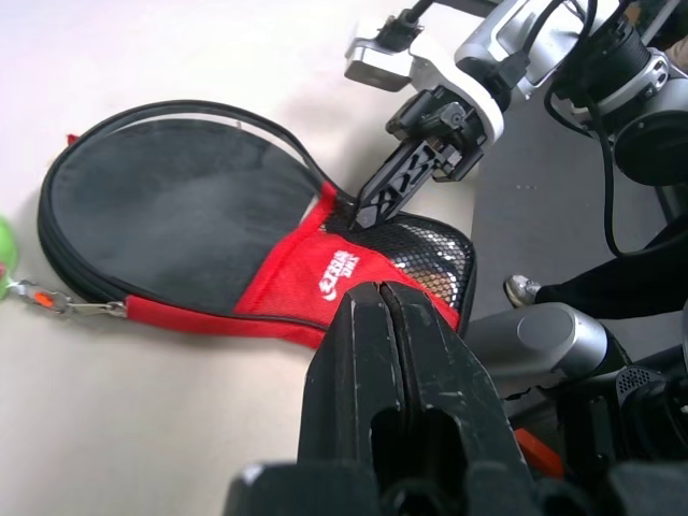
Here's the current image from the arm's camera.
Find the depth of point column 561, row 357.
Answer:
About 0.398m.
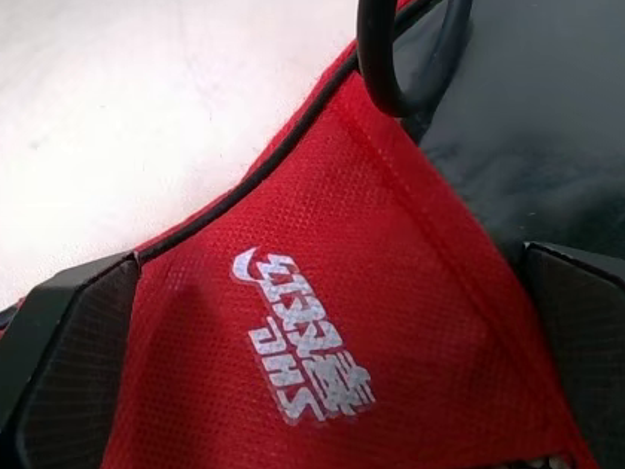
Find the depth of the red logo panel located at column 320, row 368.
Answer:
About 0.097m.
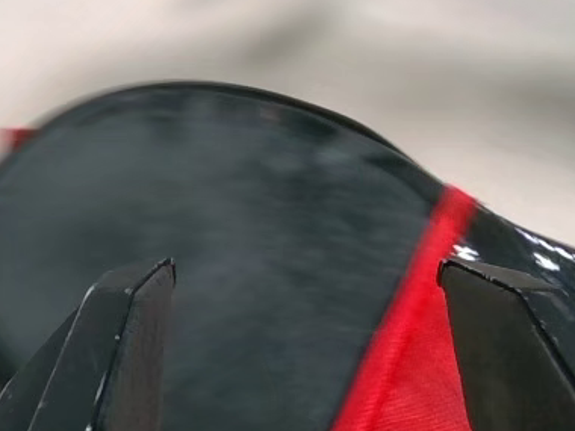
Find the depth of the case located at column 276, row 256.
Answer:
About 0.212m.
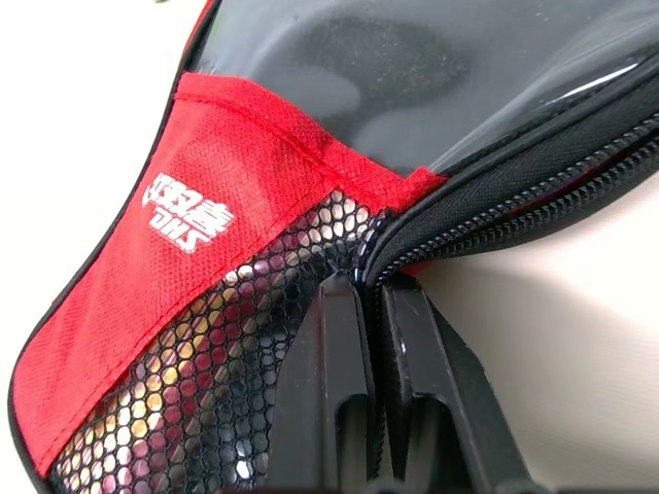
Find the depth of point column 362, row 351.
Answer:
About 0.068m.
